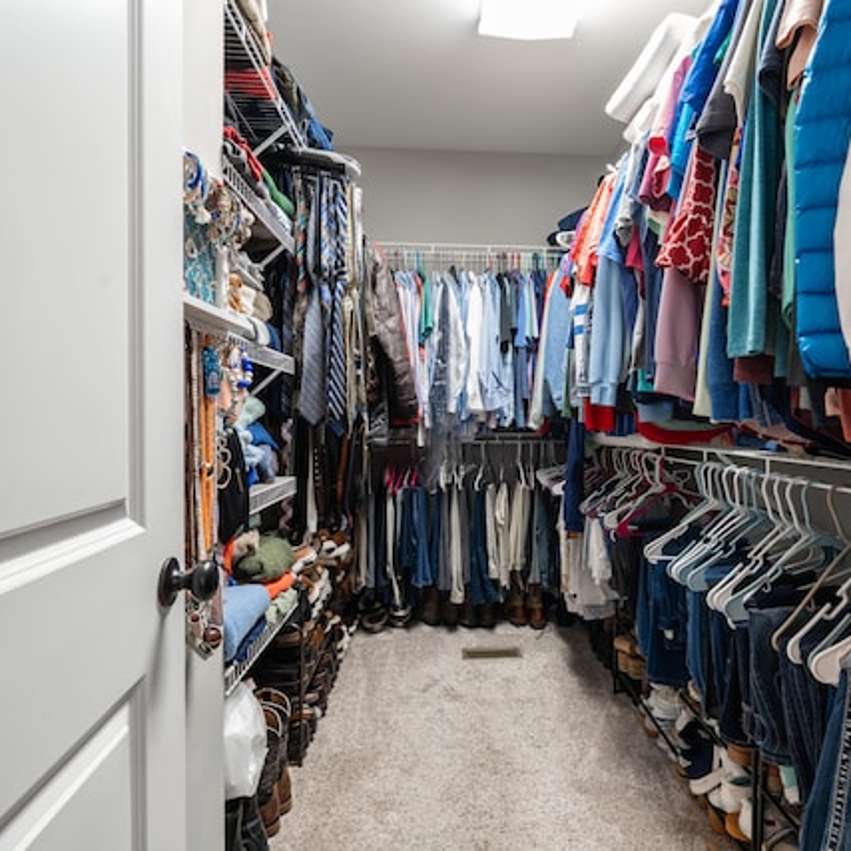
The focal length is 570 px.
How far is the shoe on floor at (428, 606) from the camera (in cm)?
313.9
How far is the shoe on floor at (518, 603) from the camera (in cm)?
312.1
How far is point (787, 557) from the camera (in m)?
1.299
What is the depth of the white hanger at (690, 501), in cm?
177.1
